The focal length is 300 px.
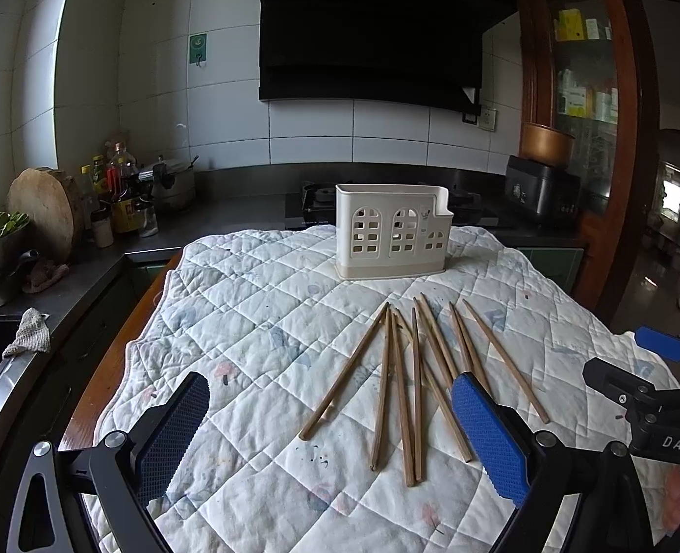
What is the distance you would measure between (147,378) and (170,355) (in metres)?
0.042

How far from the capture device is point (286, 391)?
282 mm

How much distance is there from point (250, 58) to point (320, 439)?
1.236 meters

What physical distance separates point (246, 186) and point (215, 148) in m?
0.210

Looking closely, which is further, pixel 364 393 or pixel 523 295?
pixel 523 295

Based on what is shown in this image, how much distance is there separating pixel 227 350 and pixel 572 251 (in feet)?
3.835

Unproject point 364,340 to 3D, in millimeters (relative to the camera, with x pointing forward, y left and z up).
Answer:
(345, -29, -74)

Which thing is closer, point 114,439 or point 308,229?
point 114,439

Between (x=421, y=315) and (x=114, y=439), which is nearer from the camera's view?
(x=114, y=439)

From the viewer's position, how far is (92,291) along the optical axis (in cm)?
49.7

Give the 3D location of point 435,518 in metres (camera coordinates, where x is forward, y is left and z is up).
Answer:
(0.163, -0.073, -0.178)

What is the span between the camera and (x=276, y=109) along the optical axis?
1.027 m

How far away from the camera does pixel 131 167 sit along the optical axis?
2.337ft

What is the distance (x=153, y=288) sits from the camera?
0.473 m

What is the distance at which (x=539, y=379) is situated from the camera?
0.948ft

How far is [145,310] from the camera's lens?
40.8 centimetres

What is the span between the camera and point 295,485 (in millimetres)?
191

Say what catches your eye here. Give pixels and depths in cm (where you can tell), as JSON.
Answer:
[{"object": "round chopping block", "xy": [47, 213]}, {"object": "cream utensil holder", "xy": [392, 231], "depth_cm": 46.1}, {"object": "white quilted cloth", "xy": [277, 512], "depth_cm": 16.8}]
